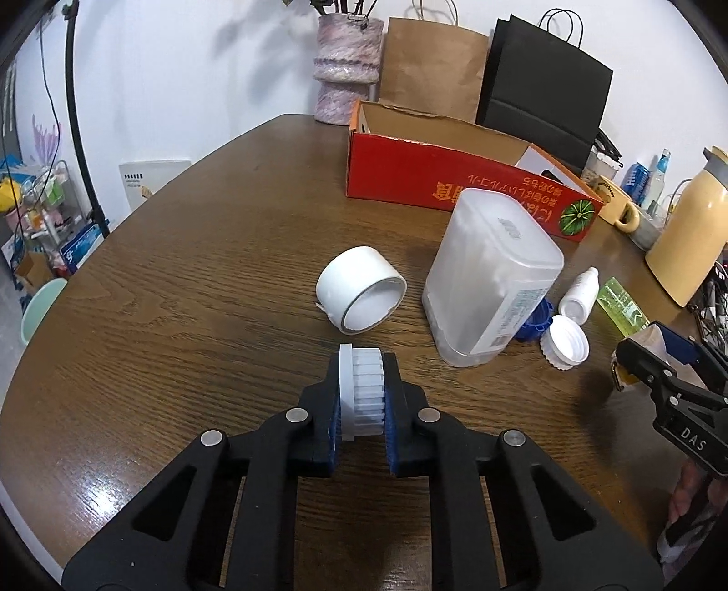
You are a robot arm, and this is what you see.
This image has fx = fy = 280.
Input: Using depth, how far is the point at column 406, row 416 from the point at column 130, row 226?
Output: 11.7 inches
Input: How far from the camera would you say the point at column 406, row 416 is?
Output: 2.9 inches
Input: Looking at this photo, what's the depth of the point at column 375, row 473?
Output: 4.2 inches
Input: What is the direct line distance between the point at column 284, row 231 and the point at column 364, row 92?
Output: 16.2 inches
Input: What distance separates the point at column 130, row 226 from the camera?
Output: 8.1 inches
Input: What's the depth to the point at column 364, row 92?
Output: 17.8 inches
